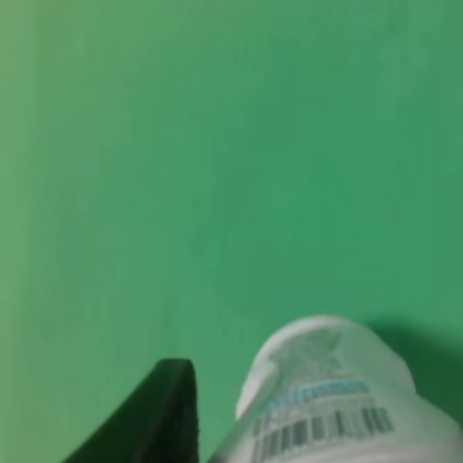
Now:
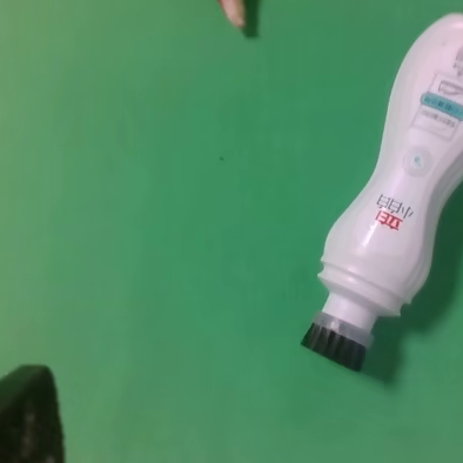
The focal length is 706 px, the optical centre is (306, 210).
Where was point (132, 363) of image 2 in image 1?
[41, 259]
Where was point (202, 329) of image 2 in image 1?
[134, 214]
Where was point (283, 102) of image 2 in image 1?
out of view
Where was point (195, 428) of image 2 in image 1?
[134, 342]
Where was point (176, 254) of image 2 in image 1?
[88, 107]
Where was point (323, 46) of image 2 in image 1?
out of view
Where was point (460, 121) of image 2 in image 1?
out of view
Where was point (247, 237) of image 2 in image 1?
[189, 83]
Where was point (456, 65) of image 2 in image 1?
out of view
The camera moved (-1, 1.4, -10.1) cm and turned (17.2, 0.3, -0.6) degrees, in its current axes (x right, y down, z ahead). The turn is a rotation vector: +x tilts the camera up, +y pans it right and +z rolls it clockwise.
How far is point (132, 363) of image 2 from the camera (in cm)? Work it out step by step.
In image 1: (41, 259)
Lens distortion: small
With the camera's turn undone = (41, 259) rotated by (-17.2, -0.3, 0.6) degrees = (17, 481)
Disparity in y = 481 - 363 = 118 px
Pixels from centre = 481 - 210 = 271 px
Depth = (focal length * move down - pixels from centre * move ahead) / disparity = (706 * 1.4 - 271 * (-10.1)) / 118 = (988.4 - (-2737.1)) / 118 = 3725.5 / 118 = 31.6 cm
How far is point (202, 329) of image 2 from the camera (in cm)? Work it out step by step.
In image 1: (134, 214)
Lens distortion: small
With the camera's turn undone = (134, 214) rotated by (-17.2, -0.3, 0.6) degrees = (120, 431)
Disparity in y = 431 - 329 = 102 px
Pixels from centre = 431 - 210 = 221 px
Depth = (focal length * move down - pixels from centre * move ahead) / disparity = (706 * 1.4 - 221 * (-10.1)) / 102 = (988.4 - (-2232.1)) / 102 = 3220.5 / 102 = 31.6 cm
